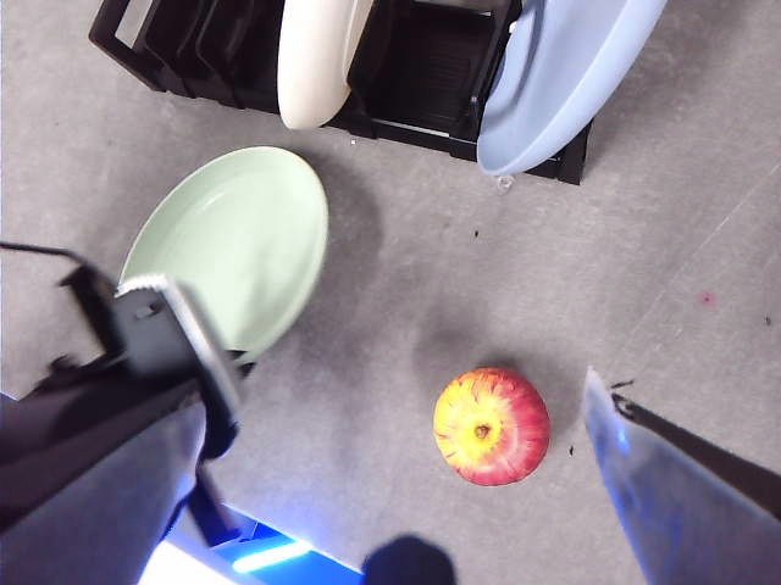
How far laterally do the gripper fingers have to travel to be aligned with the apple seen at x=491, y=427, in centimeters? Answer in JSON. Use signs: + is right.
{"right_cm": 5.4}

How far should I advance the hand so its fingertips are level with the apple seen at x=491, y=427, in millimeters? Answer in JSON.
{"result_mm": 159}

